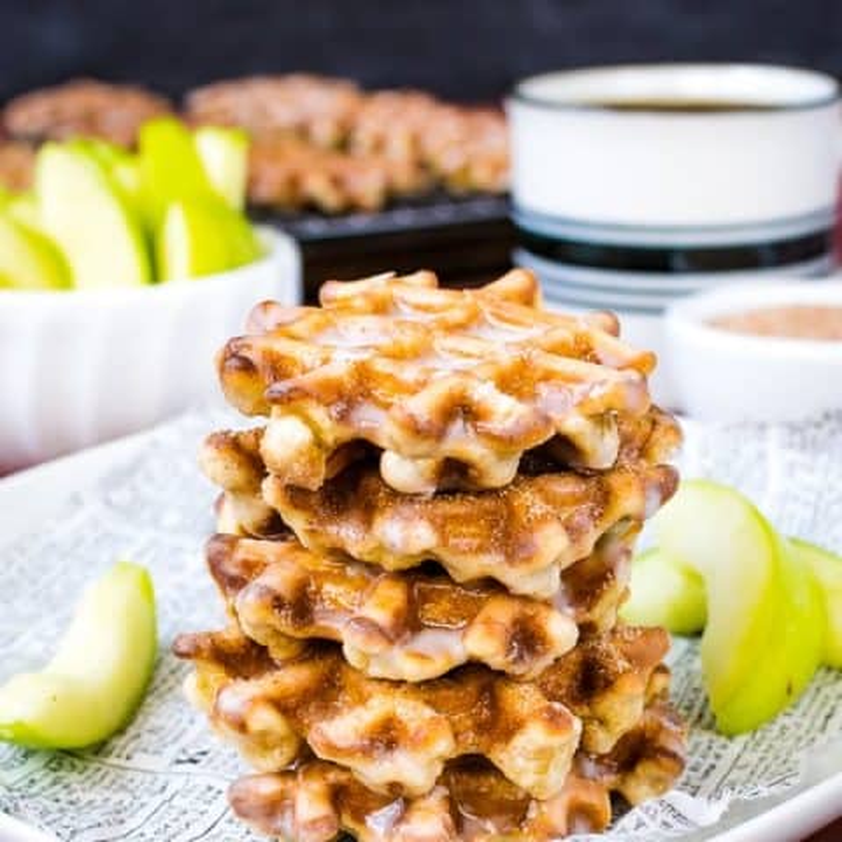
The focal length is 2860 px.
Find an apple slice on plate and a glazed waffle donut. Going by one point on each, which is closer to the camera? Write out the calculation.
Apple slice on plate: at (744, 604), depth ≈ 60.5 cm
Glazed waffle donut: at (423, 709), depth ≈ 52.4 cm
Depths: 52.4 < 60.5
Answer: glazed waffle donut
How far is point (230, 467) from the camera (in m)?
0.542
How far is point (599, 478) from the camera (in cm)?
53.4
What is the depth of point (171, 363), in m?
0.788
